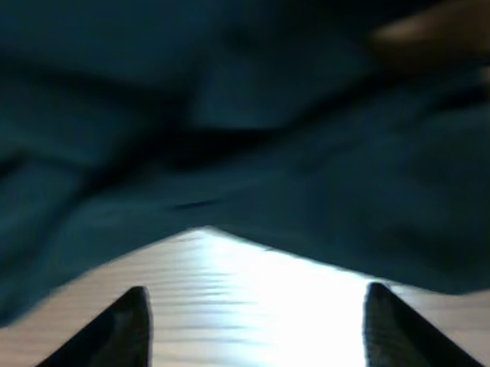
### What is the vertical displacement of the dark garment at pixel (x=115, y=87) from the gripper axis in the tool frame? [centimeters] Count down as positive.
-2.3

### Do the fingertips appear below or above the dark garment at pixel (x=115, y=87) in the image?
below

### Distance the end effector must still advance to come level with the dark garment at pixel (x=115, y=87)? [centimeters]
11.9

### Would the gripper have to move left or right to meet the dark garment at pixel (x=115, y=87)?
left

